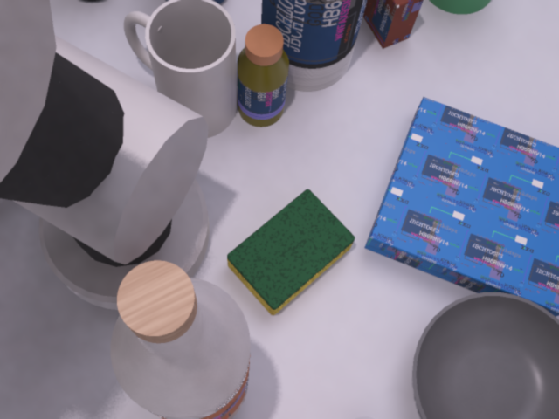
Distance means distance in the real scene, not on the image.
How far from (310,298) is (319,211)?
0.074 meters

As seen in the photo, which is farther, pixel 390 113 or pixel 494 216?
pixel 390 113

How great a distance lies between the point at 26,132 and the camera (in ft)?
0.801

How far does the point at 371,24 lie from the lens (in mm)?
666

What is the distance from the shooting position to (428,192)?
0.584 metres

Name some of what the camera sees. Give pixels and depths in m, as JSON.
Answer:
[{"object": "sponge", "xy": [290, 251], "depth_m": 0.561}, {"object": "bottle", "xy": [262, 77], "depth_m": 0.555}, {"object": "mug", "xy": [190, 47], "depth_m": 0.602}]

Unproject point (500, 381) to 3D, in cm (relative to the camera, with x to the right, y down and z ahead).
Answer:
(17.9, 14.0, 55.8)

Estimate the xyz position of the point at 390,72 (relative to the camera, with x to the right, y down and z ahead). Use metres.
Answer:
(0.106, -0.131, 0.658)

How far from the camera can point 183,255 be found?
0.550 m

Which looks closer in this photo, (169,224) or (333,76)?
(169,224)

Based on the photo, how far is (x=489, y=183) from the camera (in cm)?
58.9

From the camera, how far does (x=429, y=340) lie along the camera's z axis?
54.8cm

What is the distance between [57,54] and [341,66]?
0.352 metres

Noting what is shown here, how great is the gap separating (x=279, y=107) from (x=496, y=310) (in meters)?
0.252

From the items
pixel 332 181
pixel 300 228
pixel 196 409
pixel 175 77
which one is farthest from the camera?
pixel 332 181

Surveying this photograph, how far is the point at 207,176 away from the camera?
612mm

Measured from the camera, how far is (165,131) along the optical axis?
0.385 meters

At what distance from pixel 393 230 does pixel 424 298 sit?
66mm
